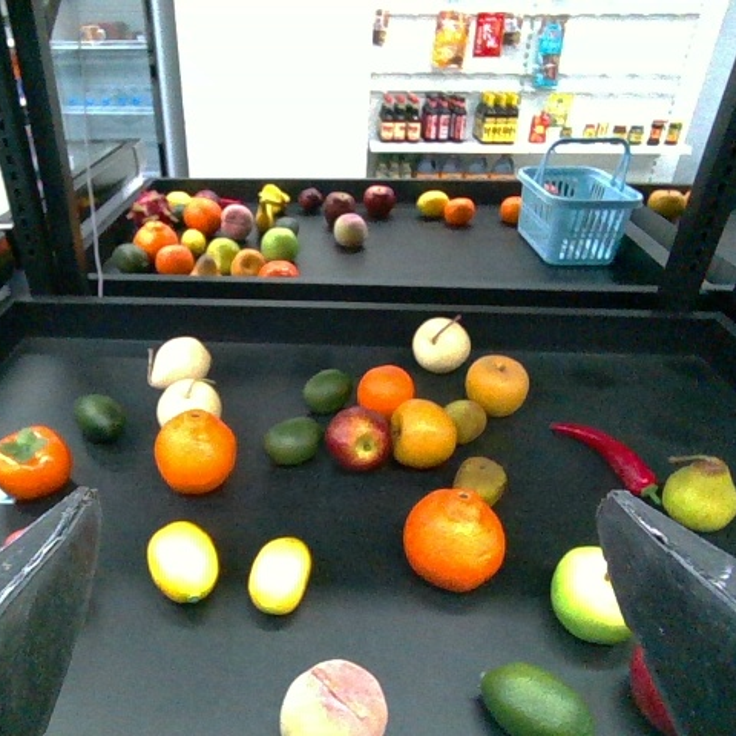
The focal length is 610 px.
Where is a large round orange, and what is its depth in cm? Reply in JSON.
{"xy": [197, 451], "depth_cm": 71.0}
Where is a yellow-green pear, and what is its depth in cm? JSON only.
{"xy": [703, 492], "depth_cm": 66.4}
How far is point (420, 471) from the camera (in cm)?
75.9
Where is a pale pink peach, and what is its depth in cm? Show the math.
Pixel: (333, 699)
Opposite edges: (284, 697), (384, 697)
Size in pixels = 384 - 284 = 100 px
Real size ~ 7.9 cm
Distance = focal length * real size / size in pixels = 610 * 7.9 / 100 = 48.2 cm
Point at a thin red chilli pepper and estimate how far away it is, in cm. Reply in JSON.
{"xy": [612, 454], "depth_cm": 76.0}
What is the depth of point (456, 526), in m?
0.59
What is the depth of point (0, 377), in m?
0.96
